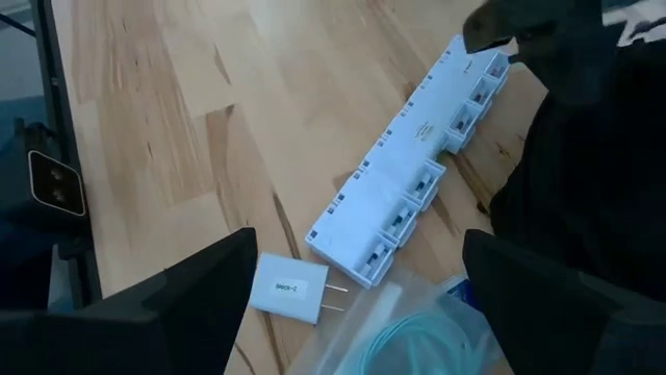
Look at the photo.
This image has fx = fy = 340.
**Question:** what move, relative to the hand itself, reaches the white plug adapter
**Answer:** 3.5 centimeters to the left / 8.3 centimeters down / 8.5 centimeters forward

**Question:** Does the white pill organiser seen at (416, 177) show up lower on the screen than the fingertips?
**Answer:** no

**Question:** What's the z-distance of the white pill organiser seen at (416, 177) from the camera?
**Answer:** around 24.0 centimeters

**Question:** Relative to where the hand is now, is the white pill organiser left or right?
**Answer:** right

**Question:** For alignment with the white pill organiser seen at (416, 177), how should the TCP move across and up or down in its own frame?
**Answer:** 5.0 centimeters to the right / 2.1 centimeters down

